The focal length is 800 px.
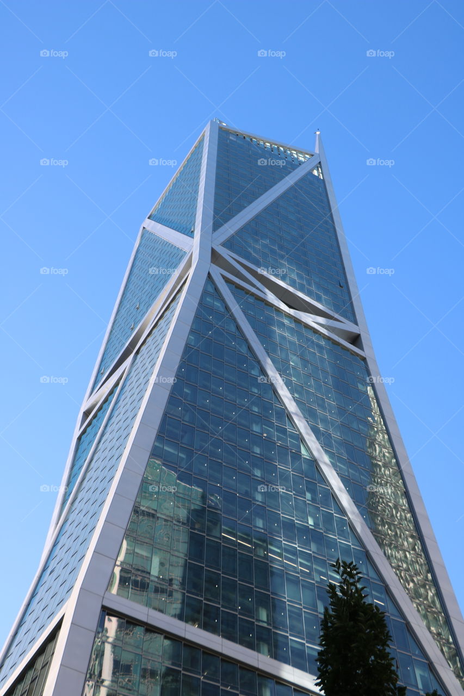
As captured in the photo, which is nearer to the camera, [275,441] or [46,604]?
[46,604]

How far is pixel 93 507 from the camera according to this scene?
4138 centimetres

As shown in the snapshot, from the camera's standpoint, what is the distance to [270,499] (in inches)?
1693

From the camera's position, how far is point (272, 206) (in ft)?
247

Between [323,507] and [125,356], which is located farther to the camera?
[125,356]

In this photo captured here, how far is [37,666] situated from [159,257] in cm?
4989

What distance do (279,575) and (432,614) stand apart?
9921 millimetres

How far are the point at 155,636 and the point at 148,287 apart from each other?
1798 inches

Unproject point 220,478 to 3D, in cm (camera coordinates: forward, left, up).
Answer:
(4159, 63, -684)

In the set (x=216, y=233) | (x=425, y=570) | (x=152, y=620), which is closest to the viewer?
(x=152, y=620)

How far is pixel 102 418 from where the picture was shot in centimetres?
6144

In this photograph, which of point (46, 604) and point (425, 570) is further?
point (425, 570)

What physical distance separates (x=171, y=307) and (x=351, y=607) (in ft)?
119

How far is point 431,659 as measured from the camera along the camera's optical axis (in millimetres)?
39844

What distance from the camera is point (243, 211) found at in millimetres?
70500

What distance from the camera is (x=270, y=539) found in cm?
4072

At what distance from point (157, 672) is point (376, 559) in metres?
17.1

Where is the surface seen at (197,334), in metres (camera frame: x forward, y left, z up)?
(50.81, 2.19, 0.85)

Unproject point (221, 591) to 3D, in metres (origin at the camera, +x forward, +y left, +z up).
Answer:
(35.91, 0.49, -11.02)

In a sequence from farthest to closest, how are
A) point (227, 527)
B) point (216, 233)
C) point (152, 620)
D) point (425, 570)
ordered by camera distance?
point (216, 233) > point (425, 570) > point (227, 527) > point (152, 620)

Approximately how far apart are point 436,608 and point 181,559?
16.4 metres

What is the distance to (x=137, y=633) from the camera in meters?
31.9

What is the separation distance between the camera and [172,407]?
4384cm
